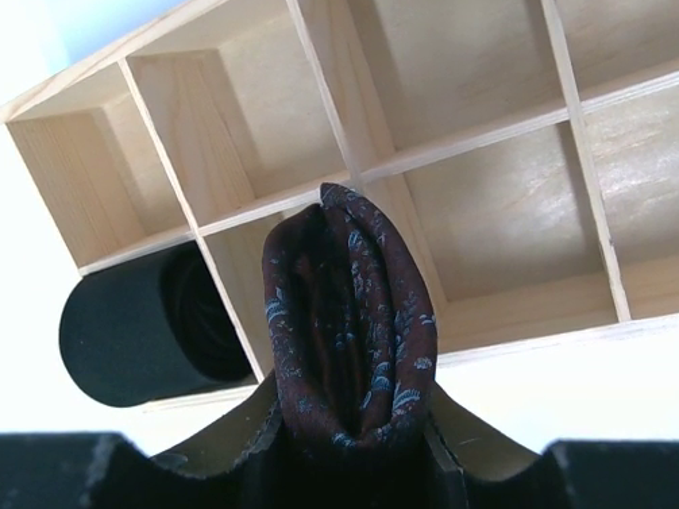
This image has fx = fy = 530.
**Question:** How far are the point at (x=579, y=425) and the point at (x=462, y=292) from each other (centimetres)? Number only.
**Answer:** 9.5

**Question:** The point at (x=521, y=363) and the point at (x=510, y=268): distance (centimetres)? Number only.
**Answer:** 5.7

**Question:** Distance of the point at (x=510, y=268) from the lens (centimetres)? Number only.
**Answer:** 23.4

